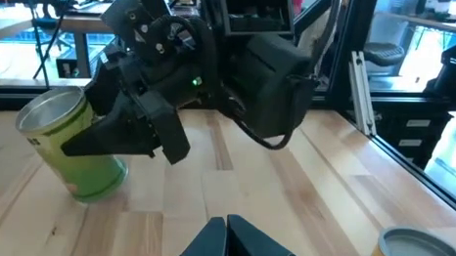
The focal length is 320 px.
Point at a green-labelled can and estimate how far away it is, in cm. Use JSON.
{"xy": [79, 171], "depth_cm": 28.9}
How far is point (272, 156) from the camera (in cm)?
43.3
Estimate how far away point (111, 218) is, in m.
0.32
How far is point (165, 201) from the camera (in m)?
0.34
